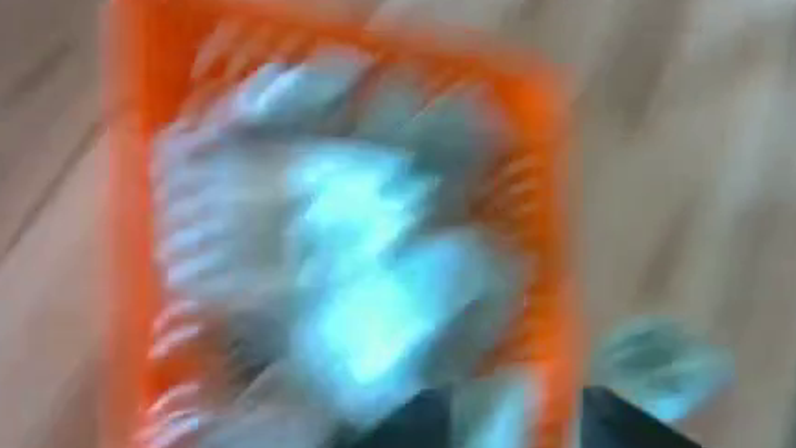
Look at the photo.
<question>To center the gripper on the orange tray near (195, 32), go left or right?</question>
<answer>left</answer>
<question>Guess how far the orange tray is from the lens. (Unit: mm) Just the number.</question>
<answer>177</answer>
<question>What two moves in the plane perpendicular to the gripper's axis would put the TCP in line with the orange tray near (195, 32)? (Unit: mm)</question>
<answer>left 92 and up 73</answer>
